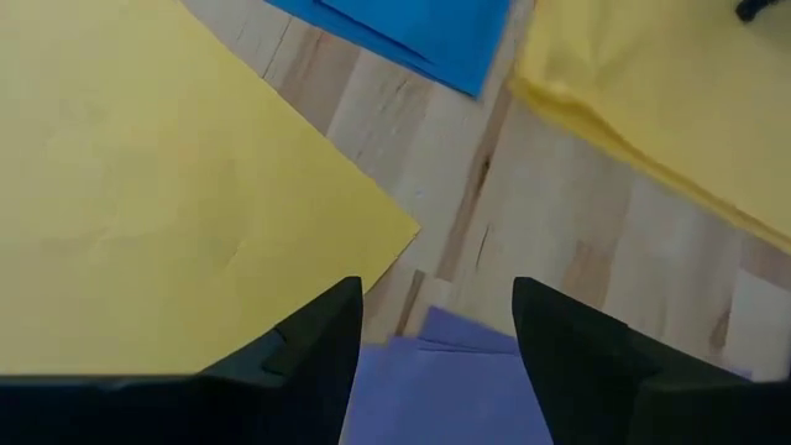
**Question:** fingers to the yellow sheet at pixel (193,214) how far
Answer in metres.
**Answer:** 0.131m.

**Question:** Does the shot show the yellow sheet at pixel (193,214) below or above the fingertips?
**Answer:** Above.

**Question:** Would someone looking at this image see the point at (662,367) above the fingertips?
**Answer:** No.

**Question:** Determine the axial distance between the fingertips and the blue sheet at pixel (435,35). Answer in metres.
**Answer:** 0.146m.

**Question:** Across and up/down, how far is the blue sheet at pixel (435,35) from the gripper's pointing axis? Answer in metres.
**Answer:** 0.010m to the right; 0.079m up.

